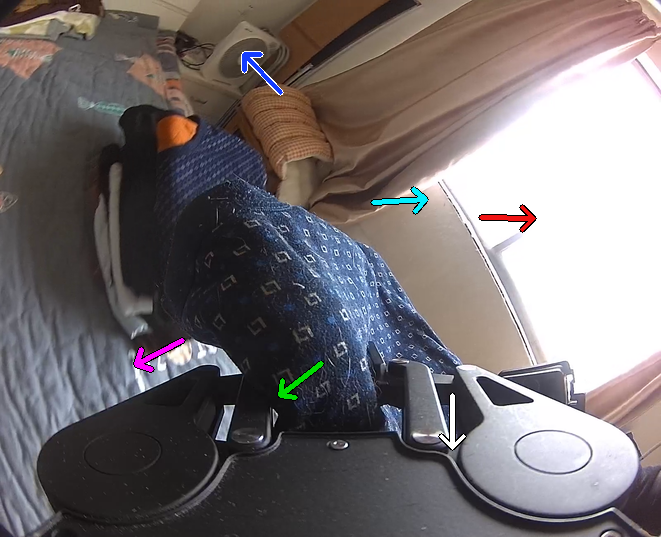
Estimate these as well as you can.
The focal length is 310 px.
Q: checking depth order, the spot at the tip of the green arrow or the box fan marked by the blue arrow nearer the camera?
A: the spot at the tip of the green arrow
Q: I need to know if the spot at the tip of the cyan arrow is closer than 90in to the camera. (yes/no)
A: yes
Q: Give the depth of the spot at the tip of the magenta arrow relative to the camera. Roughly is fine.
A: 16in
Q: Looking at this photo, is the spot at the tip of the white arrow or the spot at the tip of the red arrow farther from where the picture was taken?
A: the spot at the tip of the red arrow
